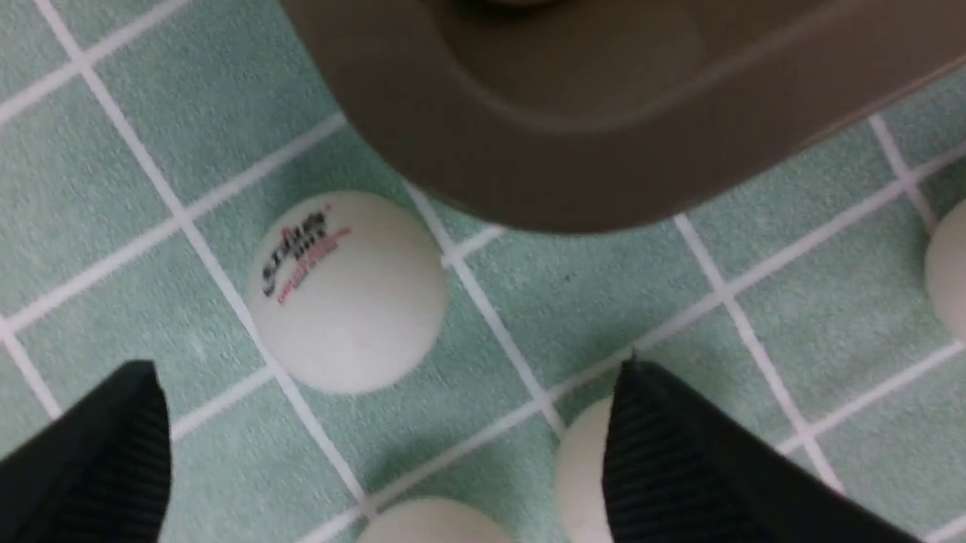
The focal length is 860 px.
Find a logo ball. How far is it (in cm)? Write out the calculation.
Location: (348, 291)
Opposite edges: (268, 232), (427, 352)
Apparent span = √((427 - 268)² + (352 - 232)²) = 199 px
Actual span ≈ 3.9 cm
Depth = focal length · actual span / apparent span = 860 · 3.9 / 199 = 16.9 cm
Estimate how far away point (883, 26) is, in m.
0.103
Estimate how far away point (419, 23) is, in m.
0.101
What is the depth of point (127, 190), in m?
0.193
